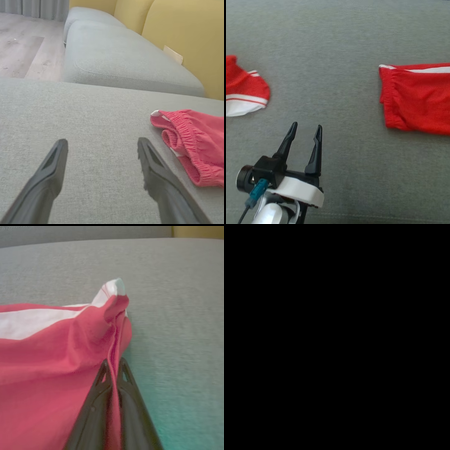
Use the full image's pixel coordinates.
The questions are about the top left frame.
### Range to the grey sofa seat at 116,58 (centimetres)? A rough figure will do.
Around 72 cm.

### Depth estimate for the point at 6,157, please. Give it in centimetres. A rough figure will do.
The depth is 20 cm.

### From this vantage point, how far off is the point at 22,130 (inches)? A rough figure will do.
Looks like 9 in.

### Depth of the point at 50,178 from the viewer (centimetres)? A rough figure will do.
Looks like 8 cm.

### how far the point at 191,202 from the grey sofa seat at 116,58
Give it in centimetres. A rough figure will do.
approx 70 cm

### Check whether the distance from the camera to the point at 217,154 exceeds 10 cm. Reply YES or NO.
YES.

